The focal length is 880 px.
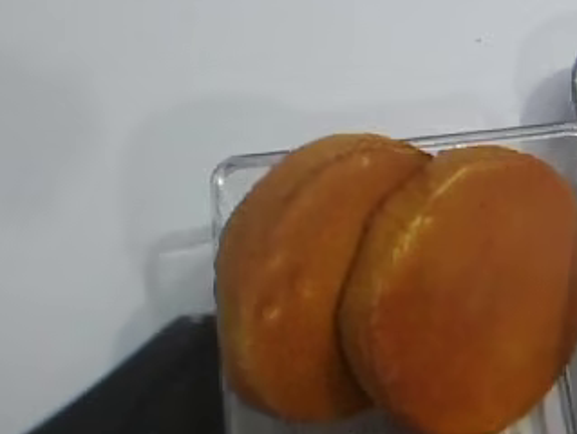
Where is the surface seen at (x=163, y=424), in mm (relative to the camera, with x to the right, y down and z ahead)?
(-13, 22, 96)

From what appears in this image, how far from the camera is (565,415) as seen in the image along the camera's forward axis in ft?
1.014

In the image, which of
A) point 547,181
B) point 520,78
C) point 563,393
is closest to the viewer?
point 547,181

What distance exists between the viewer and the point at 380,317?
0.257 metres

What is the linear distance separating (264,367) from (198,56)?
0.517ft

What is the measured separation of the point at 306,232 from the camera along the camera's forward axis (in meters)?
0.257

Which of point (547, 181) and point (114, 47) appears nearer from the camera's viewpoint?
point (547, 181)

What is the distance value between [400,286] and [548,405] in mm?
94

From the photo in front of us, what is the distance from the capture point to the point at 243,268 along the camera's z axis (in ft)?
0.832

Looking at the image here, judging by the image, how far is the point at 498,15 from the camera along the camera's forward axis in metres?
0.361

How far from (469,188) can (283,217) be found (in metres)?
0.058

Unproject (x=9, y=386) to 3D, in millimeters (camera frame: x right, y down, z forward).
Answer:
(-100, 61, 340)

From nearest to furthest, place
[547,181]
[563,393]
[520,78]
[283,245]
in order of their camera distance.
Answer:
[283,245], [547,181], [563,393], [520,78]

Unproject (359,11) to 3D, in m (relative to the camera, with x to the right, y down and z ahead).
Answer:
(0.029, -0.086, 0.369)

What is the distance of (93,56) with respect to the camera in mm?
375

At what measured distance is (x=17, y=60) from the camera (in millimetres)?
379

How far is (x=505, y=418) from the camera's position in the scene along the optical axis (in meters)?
0.288

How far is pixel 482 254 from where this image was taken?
0.271 meters

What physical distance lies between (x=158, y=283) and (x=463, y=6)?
0.549ft

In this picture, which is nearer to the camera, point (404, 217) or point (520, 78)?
point (404, 217)

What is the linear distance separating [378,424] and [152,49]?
0.581ft
